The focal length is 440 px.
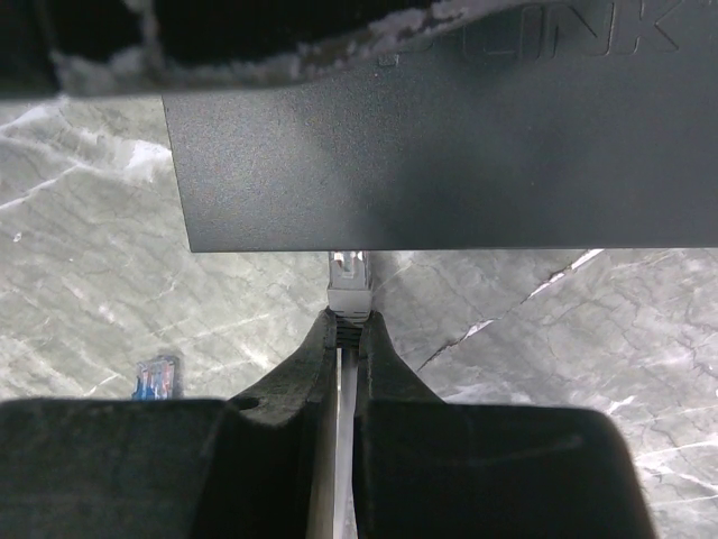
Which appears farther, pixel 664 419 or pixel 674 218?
pixel 664 419

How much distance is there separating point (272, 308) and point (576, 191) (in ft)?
0.33

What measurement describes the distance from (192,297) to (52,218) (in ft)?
0.18

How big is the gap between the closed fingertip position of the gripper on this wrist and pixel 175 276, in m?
0.06

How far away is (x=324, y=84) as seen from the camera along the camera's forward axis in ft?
0.33

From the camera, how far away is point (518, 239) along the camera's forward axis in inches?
4.31

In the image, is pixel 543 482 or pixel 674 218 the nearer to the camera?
pixel 543 482

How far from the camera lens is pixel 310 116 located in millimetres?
105

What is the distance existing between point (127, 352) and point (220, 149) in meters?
0.10

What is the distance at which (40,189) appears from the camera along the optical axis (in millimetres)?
147

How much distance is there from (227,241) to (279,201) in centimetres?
1.9

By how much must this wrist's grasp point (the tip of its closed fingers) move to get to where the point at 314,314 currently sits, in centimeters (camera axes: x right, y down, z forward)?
(-1.3, -0.2, 0.3)

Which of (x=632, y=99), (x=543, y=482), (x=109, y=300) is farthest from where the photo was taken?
(x=109, y=300)

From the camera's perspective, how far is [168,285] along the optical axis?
154 mm

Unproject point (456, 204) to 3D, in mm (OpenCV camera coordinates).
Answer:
(22, -15, 108)

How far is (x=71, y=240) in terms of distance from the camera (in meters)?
0.15

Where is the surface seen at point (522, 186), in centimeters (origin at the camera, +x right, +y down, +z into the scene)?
(3.7, -1.9, 10.4)

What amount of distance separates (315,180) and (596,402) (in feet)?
0.40

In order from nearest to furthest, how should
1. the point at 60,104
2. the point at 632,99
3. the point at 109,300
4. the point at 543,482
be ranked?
the point at 543,482 < the point at 632,99 < the point at 60,104 < the point at 109,300

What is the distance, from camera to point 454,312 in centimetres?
14.6

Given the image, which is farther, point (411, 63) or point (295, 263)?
point (295, 263)

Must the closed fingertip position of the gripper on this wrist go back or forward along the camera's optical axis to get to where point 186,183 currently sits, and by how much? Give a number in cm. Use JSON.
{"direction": "back", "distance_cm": 3.7}

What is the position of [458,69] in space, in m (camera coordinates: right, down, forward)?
(0.020, -0.044, 0.097)

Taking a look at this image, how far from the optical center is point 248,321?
0.16 metres

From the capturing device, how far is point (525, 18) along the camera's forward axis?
9.2cm

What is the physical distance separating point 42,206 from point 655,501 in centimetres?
24.5

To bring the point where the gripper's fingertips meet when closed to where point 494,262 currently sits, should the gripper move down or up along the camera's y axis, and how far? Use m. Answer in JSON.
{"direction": "up", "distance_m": 0.020}
